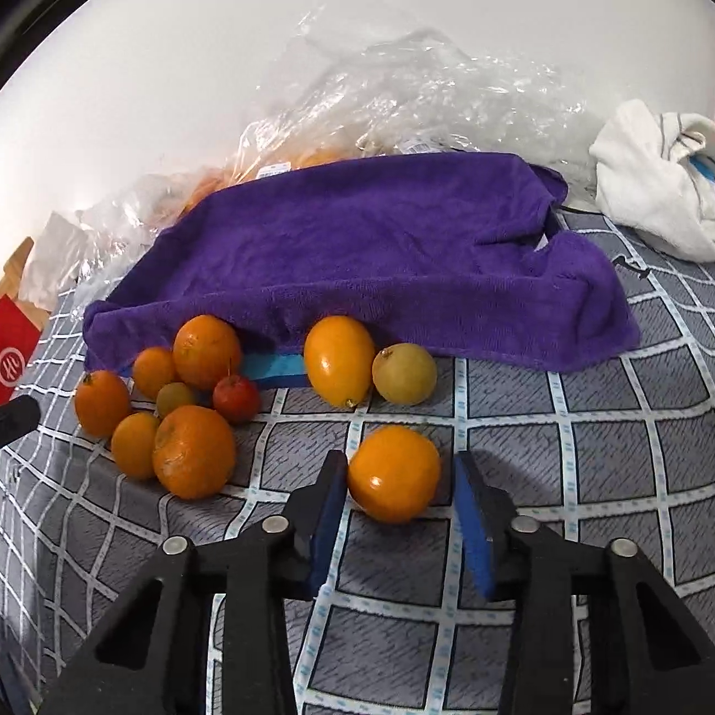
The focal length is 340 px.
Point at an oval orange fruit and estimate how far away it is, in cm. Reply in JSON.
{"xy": [393, 475], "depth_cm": 9.9}
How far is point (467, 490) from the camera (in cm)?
9.4
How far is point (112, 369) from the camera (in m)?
0.188
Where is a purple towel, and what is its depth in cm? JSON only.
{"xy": [421, 248], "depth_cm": 20.8}
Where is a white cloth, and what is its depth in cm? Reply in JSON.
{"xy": [650, 184], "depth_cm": 16.9}
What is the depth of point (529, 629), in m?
0.043
